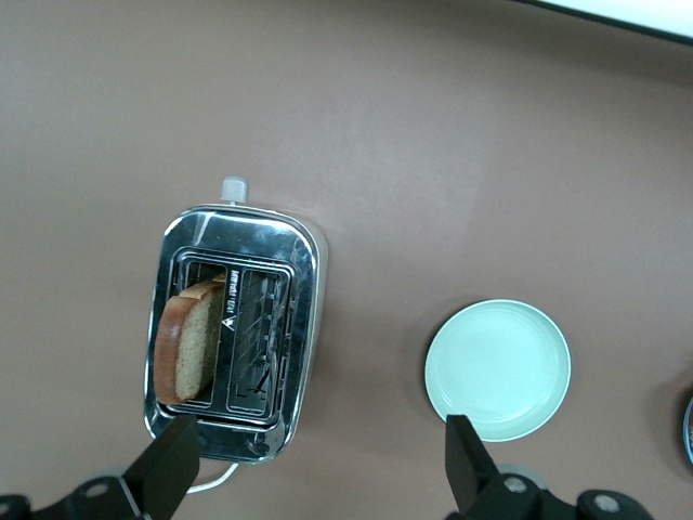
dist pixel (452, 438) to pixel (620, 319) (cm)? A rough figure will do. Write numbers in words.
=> Fifty-six centimetres
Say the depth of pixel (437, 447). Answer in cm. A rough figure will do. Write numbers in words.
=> Sixty centimetres
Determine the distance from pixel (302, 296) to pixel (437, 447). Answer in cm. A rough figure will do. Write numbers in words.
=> Thirty-five centimetres
